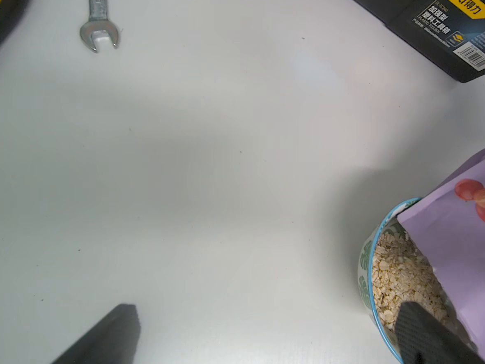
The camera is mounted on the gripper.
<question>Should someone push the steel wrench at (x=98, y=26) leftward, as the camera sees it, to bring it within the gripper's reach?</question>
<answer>no</answer>
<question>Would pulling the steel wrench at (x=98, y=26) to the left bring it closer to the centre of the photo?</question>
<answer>no</answer>
